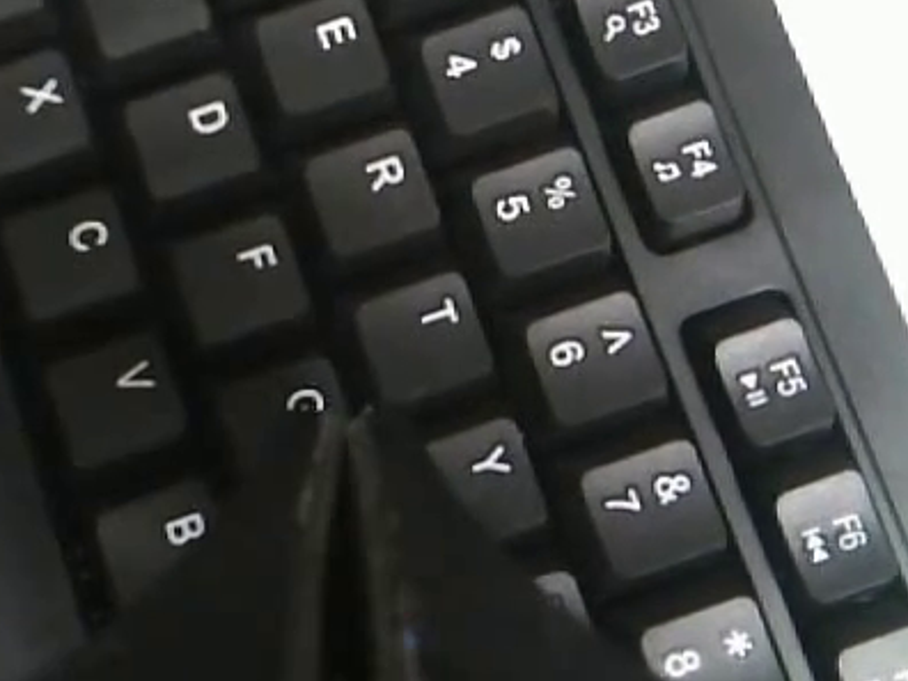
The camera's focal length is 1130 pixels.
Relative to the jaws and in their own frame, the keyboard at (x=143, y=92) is 2.4 centimeters left, 4.1 centimeters up and 3.8 centimeters forward.
